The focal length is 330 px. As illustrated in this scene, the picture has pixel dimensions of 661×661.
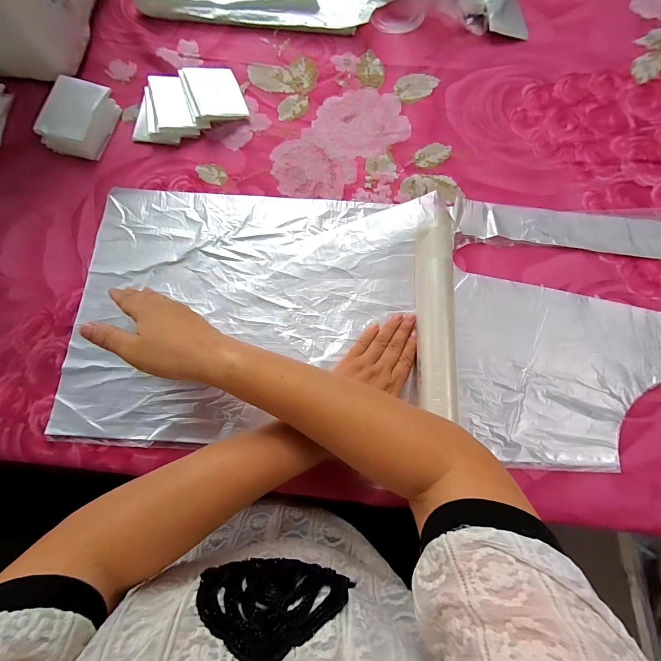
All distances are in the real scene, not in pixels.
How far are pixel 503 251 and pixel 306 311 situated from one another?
244mm

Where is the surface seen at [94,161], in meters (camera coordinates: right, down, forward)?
(-0.298, -0.213, 0.412)

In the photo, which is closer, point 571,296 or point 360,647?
point 360,647

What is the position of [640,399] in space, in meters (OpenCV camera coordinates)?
(0.325, 0.072, 0.351)

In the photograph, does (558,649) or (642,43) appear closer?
(558,649)

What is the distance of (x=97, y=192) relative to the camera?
0.405 meters

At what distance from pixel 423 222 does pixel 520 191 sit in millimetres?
153

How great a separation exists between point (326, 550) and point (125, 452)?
0.223 meters

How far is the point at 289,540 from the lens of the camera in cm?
31.1

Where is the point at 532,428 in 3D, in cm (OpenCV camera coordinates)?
(21.0, 10.1, 34.6)

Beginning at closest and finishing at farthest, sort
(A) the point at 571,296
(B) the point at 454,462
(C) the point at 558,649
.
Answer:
(C) the point at 558,649, (B) the point at 454,462, (A) the point at 571,296

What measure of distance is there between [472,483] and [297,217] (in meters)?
0.331

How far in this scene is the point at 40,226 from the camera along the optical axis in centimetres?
38.4

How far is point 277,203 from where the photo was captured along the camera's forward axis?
0.406 metres

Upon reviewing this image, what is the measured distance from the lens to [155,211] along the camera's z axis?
399mm

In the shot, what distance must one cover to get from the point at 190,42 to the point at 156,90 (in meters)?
0.113

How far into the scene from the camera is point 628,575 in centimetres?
62.1

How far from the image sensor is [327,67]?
17.96 inches

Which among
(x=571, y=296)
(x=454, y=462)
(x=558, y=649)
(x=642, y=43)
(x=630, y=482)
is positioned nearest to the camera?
(x=558, y=649)

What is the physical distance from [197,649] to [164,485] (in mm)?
101

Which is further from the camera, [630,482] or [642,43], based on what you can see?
[642,43]

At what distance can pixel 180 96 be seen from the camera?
415mm

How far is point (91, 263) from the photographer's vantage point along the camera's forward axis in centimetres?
38.2
